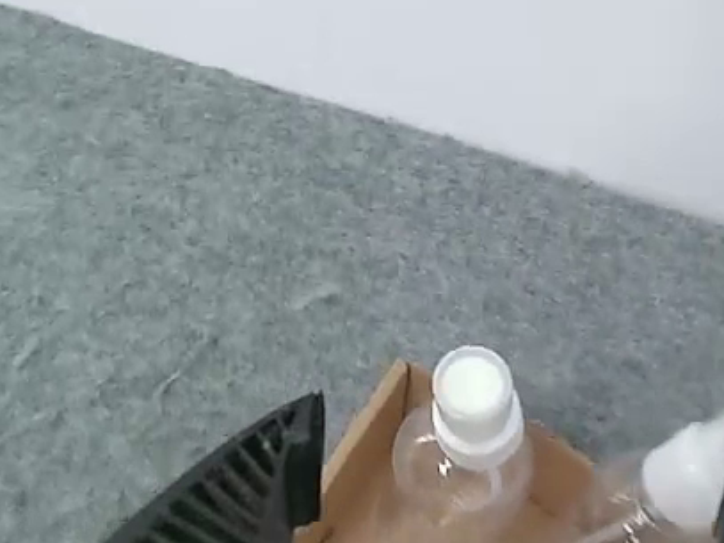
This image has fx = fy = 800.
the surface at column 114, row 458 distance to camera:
370 mm
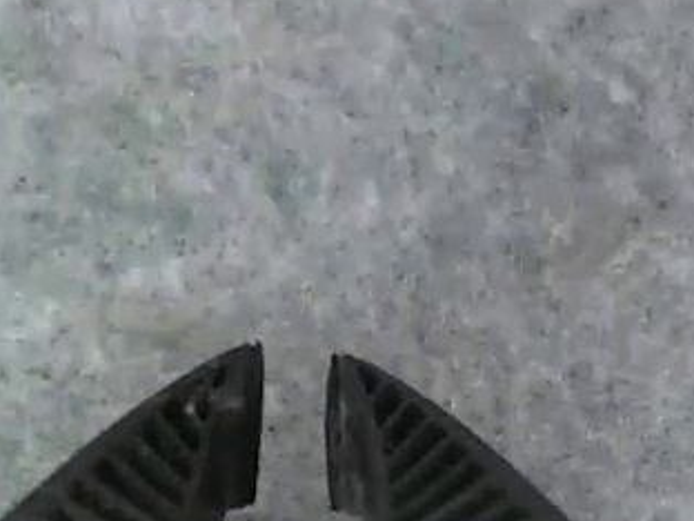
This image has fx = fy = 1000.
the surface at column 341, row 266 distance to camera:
145 mm
